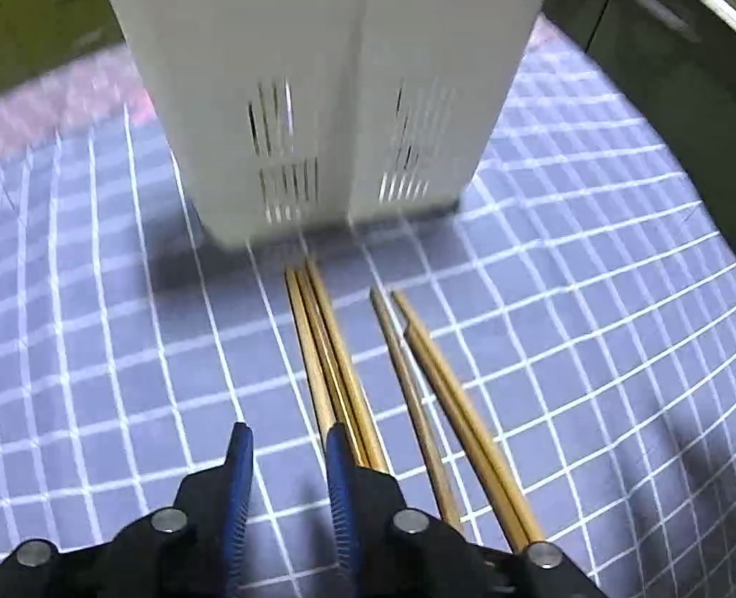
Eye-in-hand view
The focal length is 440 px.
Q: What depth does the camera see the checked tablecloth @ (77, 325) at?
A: 18.5 cm
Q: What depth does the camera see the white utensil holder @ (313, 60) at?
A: 12.5 cm
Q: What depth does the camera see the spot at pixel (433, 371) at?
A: 19.5 cm
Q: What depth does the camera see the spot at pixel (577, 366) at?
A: 20.6 cm
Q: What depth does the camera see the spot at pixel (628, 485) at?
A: 18.3 cm
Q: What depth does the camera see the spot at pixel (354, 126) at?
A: 15.9 cm
